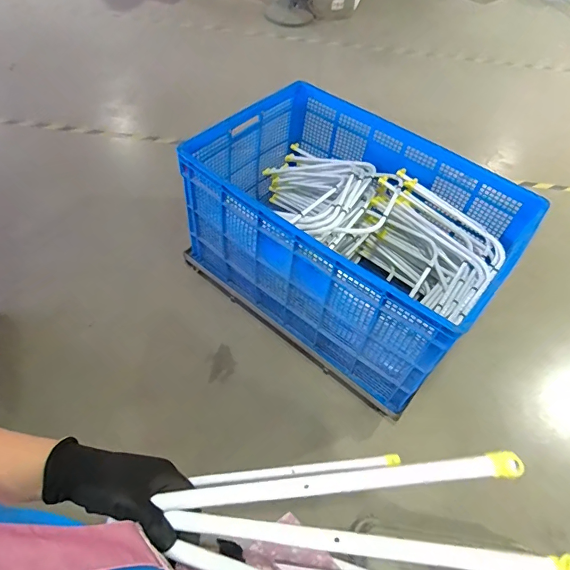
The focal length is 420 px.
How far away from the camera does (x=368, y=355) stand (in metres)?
1.429

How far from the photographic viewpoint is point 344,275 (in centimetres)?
122.3

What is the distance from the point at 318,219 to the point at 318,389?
936 mm

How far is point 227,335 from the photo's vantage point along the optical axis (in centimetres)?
181.1

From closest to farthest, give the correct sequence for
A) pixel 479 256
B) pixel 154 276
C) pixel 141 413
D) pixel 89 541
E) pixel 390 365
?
pixel 89 541 → pixel 390 365 → pixel 479 256 → pixel 141 413 → pixel 154 276

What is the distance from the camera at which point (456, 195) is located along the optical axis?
160.3cm

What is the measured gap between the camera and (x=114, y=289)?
6.363 feet

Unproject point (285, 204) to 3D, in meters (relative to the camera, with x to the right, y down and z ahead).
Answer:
(0.001, -0.386, 2.021)

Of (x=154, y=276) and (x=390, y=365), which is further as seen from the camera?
(x=154, y=276)

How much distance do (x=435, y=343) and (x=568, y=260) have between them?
1.788 meters

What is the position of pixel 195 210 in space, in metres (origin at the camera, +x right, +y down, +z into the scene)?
(-0.347, -0.289, 1.631)

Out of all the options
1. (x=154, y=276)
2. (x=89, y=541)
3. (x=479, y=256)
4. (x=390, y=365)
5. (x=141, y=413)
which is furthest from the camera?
(x=154, y=276)

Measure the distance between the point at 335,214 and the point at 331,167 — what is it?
0.435 m

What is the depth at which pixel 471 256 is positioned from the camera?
5.044 feet

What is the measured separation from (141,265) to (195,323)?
1.318 feet

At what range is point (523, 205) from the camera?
146.6 cm

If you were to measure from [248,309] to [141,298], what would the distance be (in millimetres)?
520

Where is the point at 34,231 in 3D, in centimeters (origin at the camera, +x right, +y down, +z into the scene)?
(-127.6, -27.2, 213.6)

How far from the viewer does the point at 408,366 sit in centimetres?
134.0

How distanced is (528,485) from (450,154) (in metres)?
1.278

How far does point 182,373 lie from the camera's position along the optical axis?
5.882 feet

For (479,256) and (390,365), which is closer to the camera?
(390,365)

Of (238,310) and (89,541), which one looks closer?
(89,541)
